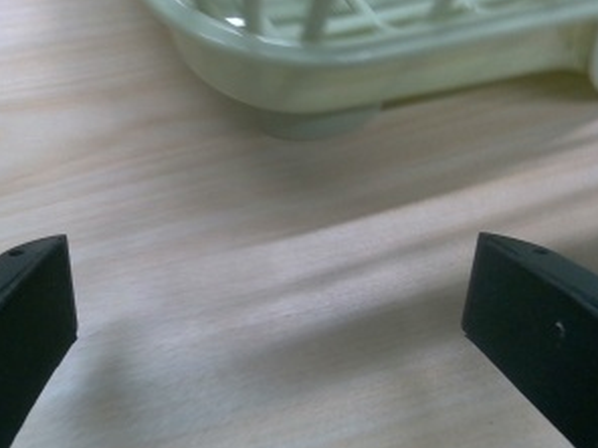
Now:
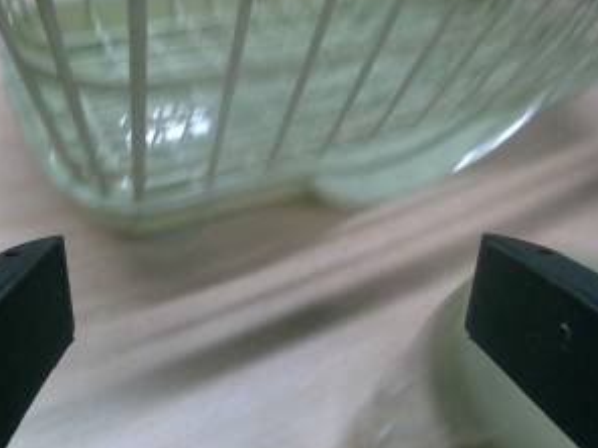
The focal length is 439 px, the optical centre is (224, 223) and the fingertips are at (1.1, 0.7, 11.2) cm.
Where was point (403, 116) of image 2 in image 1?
out of view
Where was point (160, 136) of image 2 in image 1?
out of view
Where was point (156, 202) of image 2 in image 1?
[344, 45]
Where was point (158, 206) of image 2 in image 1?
[347, 52]
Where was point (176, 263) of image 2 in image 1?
[329, 166]
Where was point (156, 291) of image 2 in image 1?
[295, 211]
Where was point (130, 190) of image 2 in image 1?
[298, 26]
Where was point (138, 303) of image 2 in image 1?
[269, 228]
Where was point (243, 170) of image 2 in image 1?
out of view
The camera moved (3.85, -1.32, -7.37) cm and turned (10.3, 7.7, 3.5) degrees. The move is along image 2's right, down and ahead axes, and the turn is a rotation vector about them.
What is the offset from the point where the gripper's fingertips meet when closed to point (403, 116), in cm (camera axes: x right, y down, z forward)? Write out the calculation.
In image 1: out of view, so can't triangulate
Estimated depth ≈ 29.1 cm
Right of the camera = (x - centre x) · depth / focal length = (403 - 224) · 29.1 / 439 = 11.9 cm
Down from the camera = (y - centre y) · depth / focal length = (116 - 223) · 29.1 / 439 = -7.1 cm
Offset = (right, down, depth) - fingertips = (11.9, -7.1, 29.1) - (1.1, 0.7, 11.2) = (10.8, -7.8, 17.9) cm
If I closed now, would that point be between the fingertips? no
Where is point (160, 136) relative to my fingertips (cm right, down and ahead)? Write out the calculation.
In image 1: out of view, so can't triangulate
Estimated depth ≈ 23.9 cm
Right of the camera = (x - centre x) · depth / focal length = (160 - 224) · 23.9 / 439 = -3.5 cm
Down from the camera = (y - centre y) · depth / focal length = (136 - 223) · 23.9 / 439 = -4.7 cm
Offset = (right, down, depth) - fingertips = (-3.5, -4.7, 23.9) - (1.1, 0.7, 11.2) = (-4.6, -5.4, 12.7) cm
If I closed now, would that point be between the fingertips? no
